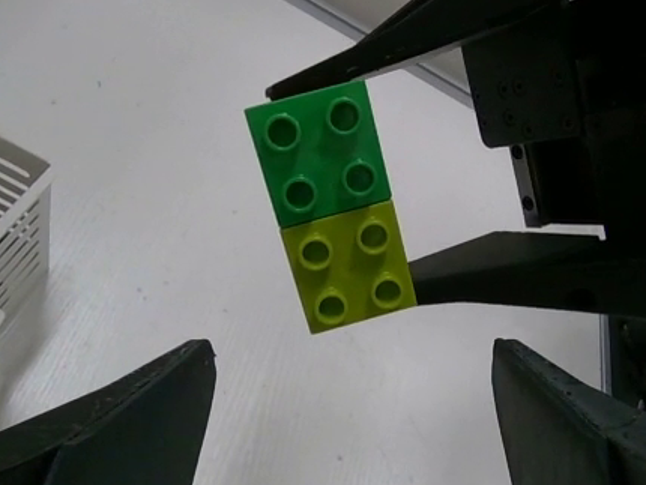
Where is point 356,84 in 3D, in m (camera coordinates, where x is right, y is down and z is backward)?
(0.009, -0.039, -0.150)

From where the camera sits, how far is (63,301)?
385mm

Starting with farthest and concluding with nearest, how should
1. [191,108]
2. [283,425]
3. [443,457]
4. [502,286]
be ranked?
1. [191,108]
2. [443,457]
3. [283,425]
4. [502,286]

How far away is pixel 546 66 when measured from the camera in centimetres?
18.5

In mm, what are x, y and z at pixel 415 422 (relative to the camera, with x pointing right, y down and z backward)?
(70, 137, -434)

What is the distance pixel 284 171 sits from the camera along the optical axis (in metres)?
0.15

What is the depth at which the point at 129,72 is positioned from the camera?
0.51 meters

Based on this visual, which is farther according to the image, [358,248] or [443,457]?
[443,457]

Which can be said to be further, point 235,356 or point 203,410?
point 235,356

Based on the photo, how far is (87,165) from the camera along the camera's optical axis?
445 millimetres

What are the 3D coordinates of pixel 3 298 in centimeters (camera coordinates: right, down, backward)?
(-17.6, 3.1, -33.8)

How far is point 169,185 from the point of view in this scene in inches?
18.23

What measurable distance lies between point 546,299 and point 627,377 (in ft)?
1.46

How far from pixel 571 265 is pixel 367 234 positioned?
61 millimetres

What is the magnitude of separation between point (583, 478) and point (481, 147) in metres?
0.60

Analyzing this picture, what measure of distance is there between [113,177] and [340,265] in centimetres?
33.4

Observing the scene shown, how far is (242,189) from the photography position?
48.8cm

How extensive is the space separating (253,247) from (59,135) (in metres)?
0.16

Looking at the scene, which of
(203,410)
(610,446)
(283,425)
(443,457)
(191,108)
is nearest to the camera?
(610,446)

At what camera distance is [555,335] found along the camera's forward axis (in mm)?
542

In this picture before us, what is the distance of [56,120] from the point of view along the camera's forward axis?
0.46 metres

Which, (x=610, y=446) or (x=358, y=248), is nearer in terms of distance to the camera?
(x=610, y=446)

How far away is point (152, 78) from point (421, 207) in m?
0.26
